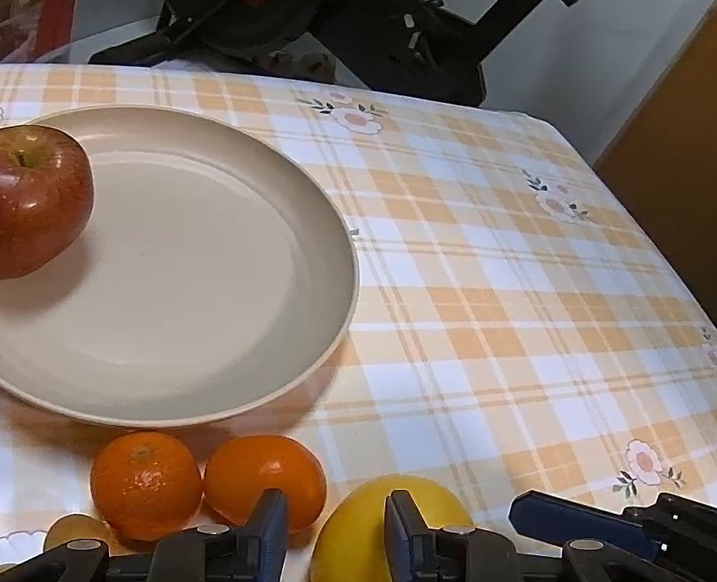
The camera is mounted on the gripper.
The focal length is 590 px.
Which of the spot at pixel column 200, row 320 and the spot at pixel column 57, row 165 is at the greater distance from the camera? -> the spot at pixel column 200, row 320
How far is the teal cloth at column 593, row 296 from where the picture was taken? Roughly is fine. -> I don't see a teal cloth.
Where in the image can you see the plate? -> column 219, row 336
